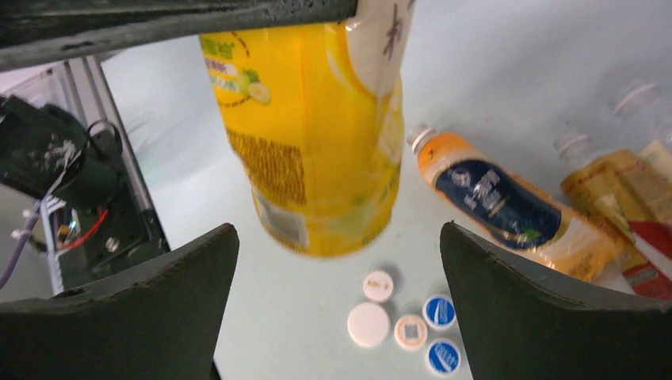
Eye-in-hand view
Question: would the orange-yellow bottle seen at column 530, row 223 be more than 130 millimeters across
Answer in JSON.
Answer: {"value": false}

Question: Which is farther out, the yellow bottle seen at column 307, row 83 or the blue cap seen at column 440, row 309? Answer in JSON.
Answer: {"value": "blue cap"}

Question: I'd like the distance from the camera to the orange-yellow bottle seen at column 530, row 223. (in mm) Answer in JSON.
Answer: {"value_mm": 285}

